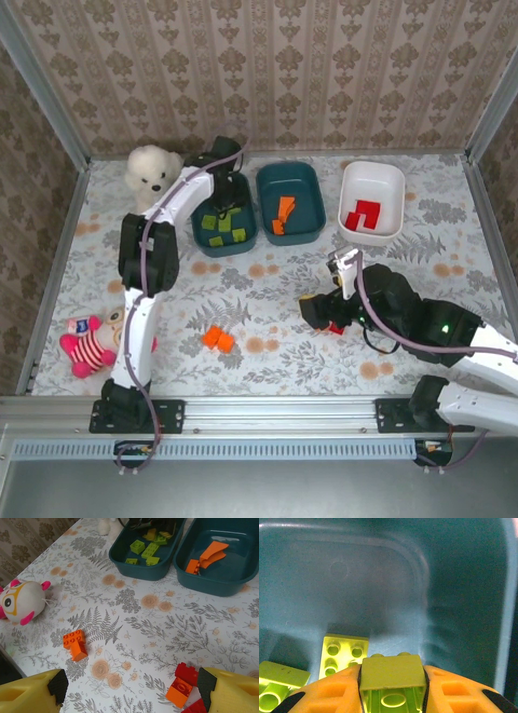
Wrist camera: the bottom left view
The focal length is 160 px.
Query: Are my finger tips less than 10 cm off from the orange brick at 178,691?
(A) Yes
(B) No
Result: B
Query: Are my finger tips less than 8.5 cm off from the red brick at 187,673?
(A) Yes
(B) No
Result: B
